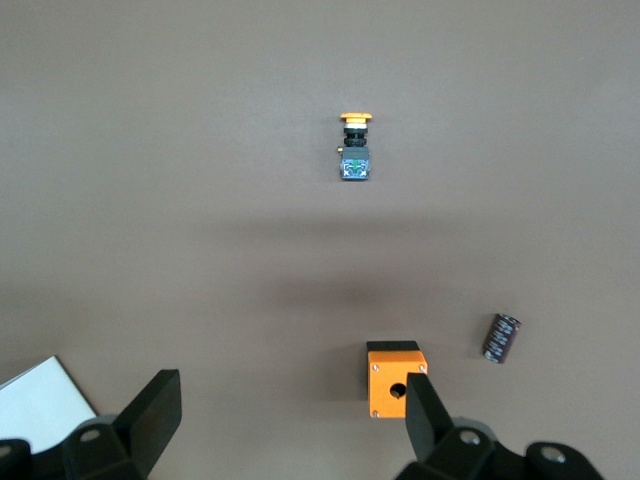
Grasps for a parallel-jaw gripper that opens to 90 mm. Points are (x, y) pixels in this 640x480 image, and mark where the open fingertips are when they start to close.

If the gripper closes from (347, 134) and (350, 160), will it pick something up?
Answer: No

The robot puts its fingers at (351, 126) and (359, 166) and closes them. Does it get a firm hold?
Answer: No

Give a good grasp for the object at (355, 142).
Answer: [[329, 147], [375, 147]]

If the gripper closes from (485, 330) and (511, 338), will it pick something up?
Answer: Yes

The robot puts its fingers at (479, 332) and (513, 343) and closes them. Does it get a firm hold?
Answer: Yes

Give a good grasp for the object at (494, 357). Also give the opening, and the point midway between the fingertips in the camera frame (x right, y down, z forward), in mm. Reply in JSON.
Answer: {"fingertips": [[479, 328], [515, 343]], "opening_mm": 58, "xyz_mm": [242, 131, 533]}

